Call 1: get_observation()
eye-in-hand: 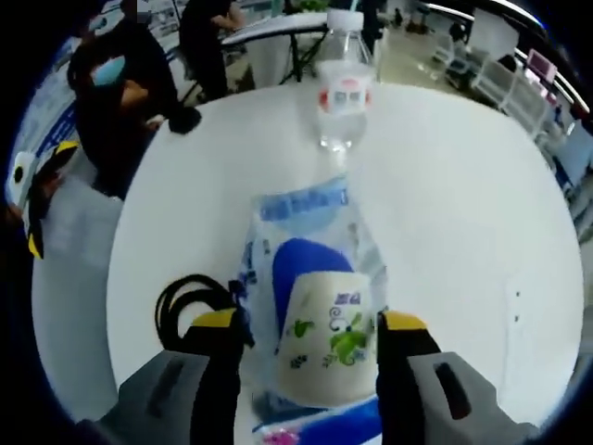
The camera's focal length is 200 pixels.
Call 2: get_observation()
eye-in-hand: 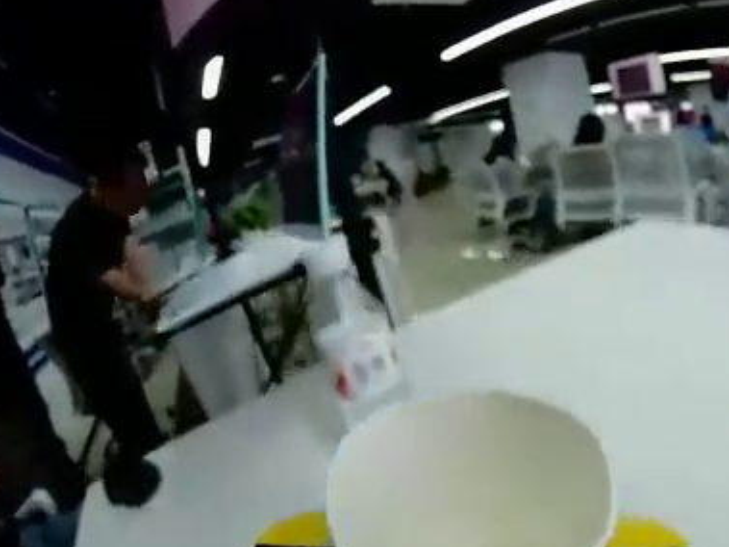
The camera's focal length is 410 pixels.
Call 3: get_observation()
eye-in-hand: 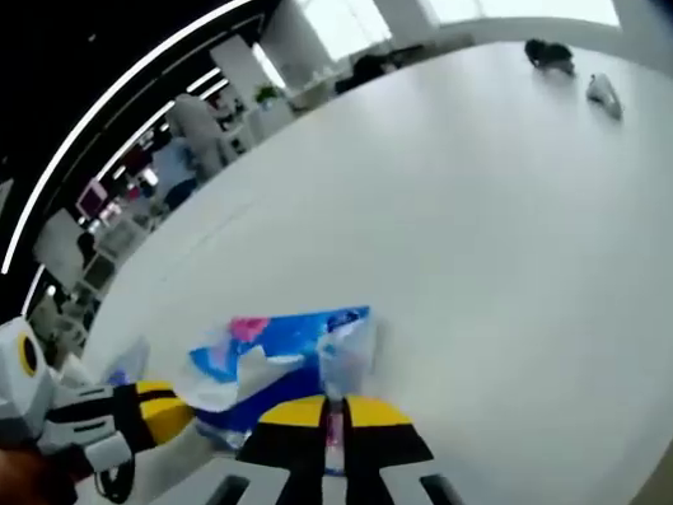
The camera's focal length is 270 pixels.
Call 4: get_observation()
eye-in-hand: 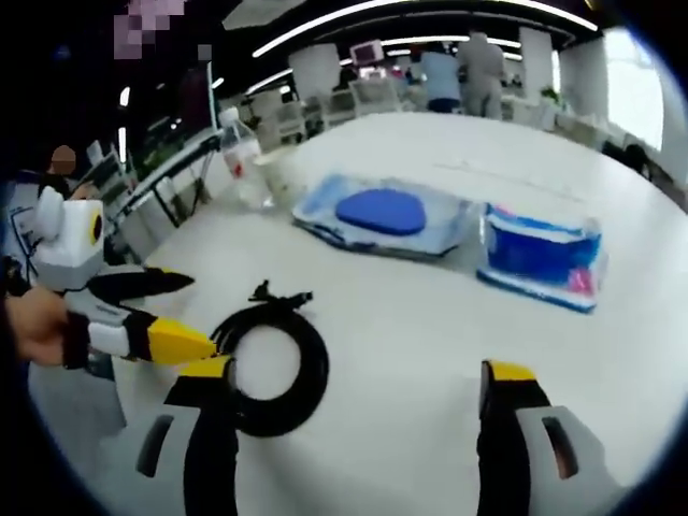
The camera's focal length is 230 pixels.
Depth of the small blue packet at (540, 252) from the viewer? Roughly 14.9 cm.
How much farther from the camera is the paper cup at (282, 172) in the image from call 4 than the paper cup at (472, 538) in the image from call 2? 17.1 cm.
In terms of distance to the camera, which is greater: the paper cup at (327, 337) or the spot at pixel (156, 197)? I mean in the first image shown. The spot at pixel (156, 197).
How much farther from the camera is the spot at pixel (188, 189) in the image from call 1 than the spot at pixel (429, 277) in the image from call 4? 4.6 cm.
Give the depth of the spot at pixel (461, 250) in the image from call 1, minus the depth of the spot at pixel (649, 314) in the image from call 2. -22.1 cm.
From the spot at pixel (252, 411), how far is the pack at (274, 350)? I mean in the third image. Roughly 4.2 cm.
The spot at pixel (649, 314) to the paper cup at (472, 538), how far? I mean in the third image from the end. Roughly 42.0 cm.
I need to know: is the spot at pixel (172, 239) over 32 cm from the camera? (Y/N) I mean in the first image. N.
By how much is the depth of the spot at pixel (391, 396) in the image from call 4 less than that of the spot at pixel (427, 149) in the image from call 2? 495.6 cm.
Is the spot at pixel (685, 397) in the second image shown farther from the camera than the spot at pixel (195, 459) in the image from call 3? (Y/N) Y.
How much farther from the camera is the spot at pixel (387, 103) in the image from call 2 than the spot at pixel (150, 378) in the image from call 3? 474.2 cm.
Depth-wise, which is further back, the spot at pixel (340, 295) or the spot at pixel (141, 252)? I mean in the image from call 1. The spot at pixel (141, 252).
